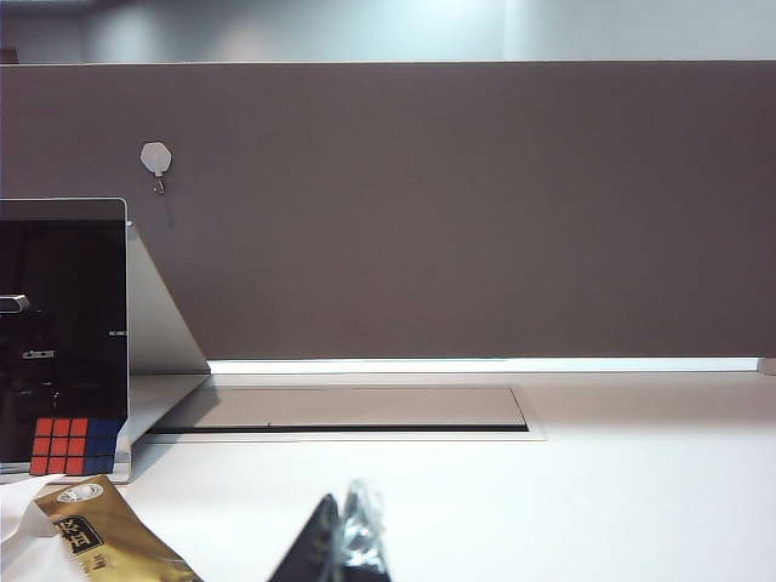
the tissue box at (27, 541) left-right relation to gripper: Left.
jaw tips to the tissue box at (27, 541) forward along the approach axis: 4.2 in.
